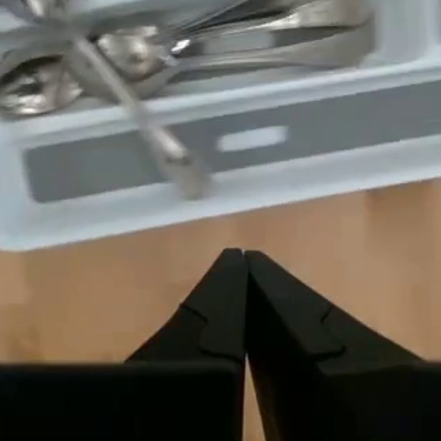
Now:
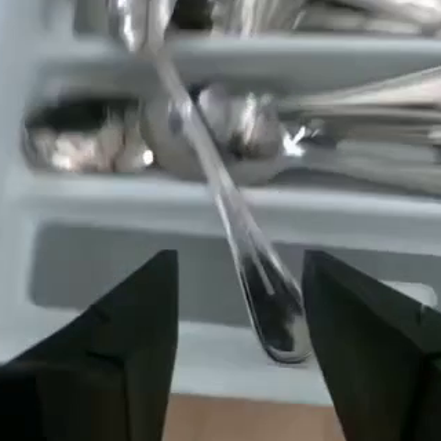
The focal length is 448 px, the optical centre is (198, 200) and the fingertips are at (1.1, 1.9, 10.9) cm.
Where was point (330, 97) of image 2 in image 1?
[191, 20]
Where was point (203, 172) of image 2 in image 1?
[117, 97]
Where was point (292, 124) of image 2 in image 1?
[170, 44]
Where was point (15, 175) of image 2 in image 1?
out of view
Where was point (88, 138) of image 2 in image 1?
[34, 88]
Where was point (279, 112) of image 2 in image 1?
[157, 38]
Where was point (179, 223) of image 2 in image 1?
[112, 129]
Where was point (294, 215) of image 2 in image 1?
[181, 112]
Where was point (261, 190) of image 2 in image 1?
[157, 101]
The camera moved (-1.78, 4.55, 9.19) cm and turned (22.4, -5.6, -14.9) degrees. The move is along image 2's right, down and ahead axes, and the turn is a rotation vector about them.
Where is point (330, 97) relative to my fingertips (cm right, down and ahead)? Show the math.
In image 1: (191, 20)
Lens distortion: small
With the camera's turn undone = (191, 20) rotated by (-22.4, 5.6, 14.9) degrees = (256, 211)
Shift in y = 211 - 97 = 114 px
Pixels from centre = 211 - 200 = 11 px
Depth = (focal length * move down - pixels from centre * move ahead) / shift = (448 * 4.55 - 11 * 9.19) / 114 = (2038.4 - 101.09) / 114 = 1937.31 / 114 = 17.0 cm
Right of the camera = (x - centre x) * depth / focal length = (330 - 198) * 17.0 / 448 = 5.0 cm
Down from the camera = (y - centre y) * depth / focal length = (97 - 200) * 17.0 / 448 = -3.9 cm
Offset = (right, down, depth) - fingertips = (5.0, -3.9, 17.0) - (1.1, 1.9, 10.9) = (3.9, -5.8, 6.1) cm
Would closing now pinch that exact spot? no
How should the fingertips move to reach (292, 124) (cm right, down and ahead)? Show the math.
In image 1: (170, 44)
Lens distortion: small
With the camera's turn undone = (170, 44) rotated by (-22.4, 5.6, 14.9) degrees = (231, 227)
Shift in y = 227 - 124 = 103 px
Pixels from centre = 227 - 200 = 27 px
Depth = (focal length * move down - pixels from centre * move ahead) / shift = (448 * 4.55 - 27 * 9.19) / 103 = (2038.4 - 248.13) / 103 = 1790.27 / 103 = 17.4 cm
Right of the camera = (x - centre x) * depth / focal length = (292 - 198) * 17.4 / 448 = 3.7 cm
Down from the camera = (y - centre y) * depth / focal length = (124 - 200) * 17.4 / 448 = -3.0 cm
Offset = (right, down, depth) - fingertips = (3.7, -3.0, 17.4) - (1.1, 1.9, 10.9) = (2.6, -4.9, 6.5) cm
Would closing now pinch that exact spot? no
